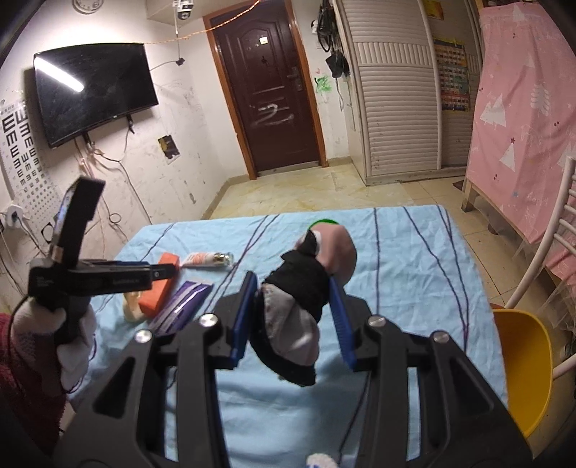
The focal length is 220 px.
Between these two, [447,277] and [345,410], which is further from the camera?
[447,277]

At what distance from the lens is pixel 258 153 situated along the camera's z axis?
241.1 cm

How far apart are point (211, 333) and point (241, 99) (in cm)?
248.1

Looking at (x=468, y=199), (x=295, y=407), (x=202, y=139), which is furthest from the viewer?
(x=202, y=139)

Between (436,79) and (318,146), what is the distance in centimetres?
143.7

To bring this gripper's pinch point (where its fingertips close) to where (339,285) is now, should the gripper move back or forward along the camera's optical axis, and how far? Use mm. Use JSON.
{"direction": "back", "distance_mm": 20}

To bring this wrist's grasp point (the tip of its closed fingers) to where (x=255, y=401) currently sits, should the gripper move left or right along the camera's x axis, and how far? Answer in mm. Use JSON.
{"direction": "left", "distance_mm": 29}

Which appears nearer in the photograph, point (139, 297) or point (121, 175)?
point (139, 297)

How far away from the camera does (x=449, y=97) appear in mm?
1319

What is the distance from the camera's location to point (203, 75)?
1808 millimetres

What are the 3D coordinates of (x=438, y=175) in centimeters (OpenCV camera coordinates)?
(138.6, -48.6, 172.2)

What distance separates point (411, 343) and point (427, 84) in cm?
200.4

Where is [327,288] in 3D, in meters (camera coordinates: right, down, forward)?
(0.019, 0.034, 0.116)

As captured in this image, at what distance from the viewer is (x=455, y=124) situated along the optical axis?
145.5 cm

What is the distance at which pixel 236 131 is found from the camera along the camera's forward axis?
2.203 metres

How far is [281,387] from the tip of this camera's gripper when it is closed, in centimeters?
8.5

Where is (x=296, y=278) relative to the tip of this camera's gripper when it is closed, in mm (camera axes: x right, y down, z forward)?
(1, -10, -16)

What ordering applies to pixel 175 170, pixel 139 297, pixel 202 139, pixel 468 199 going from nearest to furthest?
1. pixel 139 297
2. pixel 468 199
3. pixel 175 170
4. pixel 202 139

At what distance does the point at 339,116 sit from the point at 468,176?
56.03 inches

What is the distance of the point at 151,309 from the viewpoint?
0.202 m

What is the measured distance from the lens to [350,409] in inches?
4.40

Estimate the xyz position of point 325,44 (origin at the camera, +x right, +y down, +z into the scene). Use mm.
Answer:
(265, -1448, 1302)

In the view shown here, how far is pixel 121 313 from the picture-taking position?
22.7 cm

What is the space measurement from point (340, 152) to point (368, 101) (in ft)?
2.979

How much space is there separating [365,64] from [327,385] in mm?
1822

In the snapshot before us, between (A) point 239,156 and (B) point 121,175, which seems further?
(A) point 239,156

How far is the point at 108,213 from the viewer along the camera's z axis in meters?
0.886
